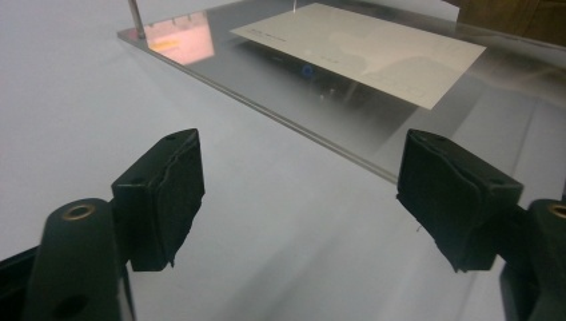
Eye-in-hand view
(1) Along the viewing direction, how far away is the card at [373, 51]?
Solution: Around 30.4 cm
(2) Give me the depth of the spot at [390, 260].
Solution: Around 15.1 cm
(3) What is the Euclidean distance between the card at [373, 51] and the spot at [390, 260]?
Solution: Around 23.0 cm
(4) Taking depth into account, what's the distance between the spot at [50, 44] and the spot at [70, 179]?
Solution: Around 14.5 cm
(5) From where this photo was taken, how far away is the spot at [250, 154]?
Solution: Around 18.4 cm
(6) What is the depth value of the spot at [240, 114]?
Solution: Around 20.7 cm
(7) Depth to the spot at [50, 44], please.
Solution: Around 22.7 cm
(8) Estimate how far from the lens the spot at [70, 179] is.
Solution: Around 15.2 cm
